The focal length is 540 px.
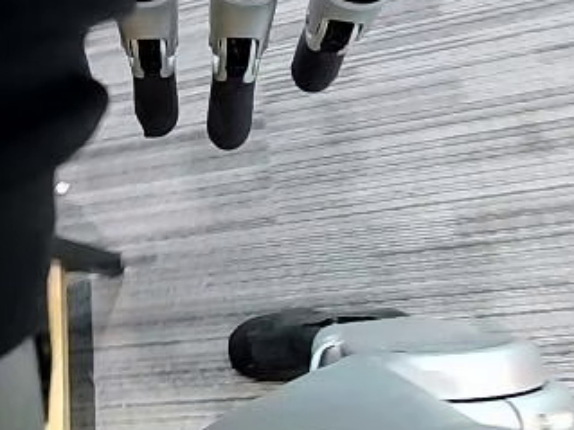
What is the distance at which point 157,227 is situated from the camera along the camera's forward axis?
1.862 feet

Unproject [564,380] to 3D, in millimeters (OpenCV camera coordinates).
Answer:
(227, 136, 514)

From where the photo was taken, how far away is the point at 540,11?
0.557 metres

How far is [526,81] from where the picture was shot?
0.549 metres

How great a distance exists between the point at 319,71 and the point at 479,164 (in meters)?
0.407

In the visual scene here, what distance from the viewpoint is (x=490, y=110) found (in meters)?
0.549

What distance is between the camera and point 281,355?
51.6 cm

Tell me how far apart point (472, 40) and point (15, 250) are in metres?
0.576

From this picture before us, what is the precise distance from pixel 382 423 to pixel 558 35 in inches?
20.21

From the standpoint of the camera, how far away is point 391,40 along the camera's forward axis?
0.569 meters

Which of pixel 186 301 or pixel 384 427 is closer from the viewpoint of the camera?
pixel 384 427

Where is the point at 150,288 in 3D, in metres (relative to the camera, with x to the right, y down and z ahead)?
(-0.144, 0.078, 0.559)

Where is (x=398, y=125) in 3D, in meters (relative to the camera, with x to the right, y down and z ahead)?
(0.108, -0.091, 0.556)

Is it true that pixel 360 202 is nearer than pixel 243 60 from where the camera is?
No

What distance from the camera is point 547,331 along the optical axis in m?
0.520

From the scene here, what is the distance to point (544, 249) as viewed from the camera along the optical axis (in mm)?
529

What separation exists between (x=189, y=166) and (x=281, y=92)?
127mm

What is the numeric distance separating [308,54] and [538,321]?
1.423 ft

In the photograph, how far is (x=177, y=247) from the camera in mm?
562

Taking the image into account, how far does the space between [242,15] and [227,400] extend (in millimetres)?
468
